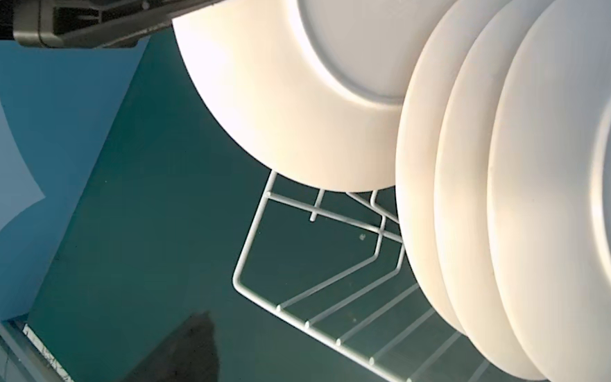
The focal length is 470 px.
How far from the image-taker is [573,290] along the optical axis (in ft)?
0.615

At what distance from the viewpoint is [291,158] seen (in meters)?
0.226

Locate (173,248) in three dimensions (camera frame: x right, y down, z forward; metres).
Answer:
(-0.144, 0.054, 0.622)

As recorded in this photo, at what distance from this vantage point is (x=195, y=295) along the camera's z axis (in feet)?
1.901

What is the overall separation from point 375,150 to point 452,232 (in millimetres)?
61

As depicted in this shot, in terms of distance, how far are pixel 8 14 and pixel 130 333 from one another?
0.520 m

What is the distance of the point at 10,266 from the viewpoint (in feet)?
2.697

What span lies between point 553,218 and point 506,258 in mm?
24

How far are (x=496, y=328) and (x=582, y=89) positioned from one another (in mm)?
102

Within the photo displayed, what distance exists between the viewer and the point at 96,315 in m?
0.699

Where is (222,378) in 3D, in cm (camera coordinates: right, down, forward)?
(-7.0, 16.0, 52.9)

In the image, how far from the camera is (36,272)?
2.774ft

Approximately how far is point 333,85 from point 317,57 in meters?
0.015

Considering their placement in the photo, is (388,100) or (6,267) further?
(6,267)

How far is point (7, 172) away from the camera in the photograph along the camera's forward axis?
0.775m

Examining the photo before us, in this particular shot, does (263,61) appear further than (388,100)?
No

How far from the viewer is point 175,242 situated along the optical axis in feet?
2.041

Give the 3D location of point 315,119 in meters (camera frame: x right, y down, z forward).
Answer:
(0.006, -0.032, 0.221)

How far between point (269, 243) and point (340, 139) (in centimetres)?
30.1

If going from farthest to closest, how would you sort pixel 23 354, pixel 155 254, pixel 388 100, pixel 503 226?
1. pixel 23 354
2. pixel 155 254
3. pixel 388 100
4. pixel 503 226

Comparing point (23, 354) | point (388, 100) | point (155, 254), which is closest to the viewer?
point (388, 100)

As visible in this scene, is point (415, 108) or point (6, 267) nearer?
point (415, 108)

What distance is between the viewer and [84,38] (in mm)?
175
